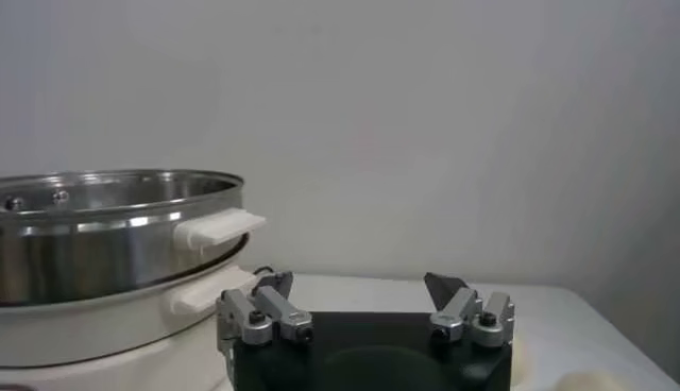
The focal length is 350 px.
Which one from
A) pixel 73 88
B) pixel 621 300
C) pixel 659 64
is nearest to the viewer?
pixel 659 64

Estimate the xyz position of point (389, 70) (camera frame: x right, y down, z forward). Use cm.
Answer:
(8.0, -22.2, 61.1)

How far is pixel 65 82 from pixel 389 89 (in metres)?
0.685

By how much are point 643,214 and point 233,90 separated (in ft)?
2.493

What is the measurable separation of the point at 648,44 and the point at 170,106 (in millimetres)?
848

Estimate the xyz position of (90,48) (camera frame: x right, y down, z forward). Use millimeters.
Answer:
(-524, -308, 714)

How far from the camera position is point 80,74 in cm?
72.5

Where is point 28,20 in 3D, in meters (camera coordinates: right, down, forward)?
(-0.668, -0.373, 0.734)

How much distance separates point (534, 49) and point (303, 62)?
15.63 inches

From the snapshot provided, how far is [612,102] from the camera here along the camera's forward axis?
56.9 cm

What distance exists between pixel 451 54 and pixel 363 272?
429 mm

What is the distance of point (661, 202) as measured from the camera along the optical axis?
1.878ft

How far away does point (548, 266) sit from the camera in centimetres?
62.2

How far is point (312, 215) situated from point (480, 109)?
1.180 ft

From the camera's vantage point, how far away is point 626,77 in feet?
1.840

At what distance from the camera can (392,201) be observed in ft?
2.132

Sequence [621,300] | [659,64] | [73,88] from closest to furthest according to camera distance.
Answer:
[659,64]
[621,300]
[73,88]

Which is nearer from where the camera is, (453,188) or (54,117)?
(453,188)

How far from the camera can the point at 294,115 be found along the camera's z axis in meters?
0.650

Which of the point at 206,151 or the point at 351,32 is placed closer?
the point at 351,32

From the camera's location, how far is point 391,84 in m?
0.613

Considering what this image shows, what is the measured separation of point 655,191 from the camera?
0.574 metres

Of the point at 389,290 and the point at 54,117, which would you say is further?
the point at 54,117
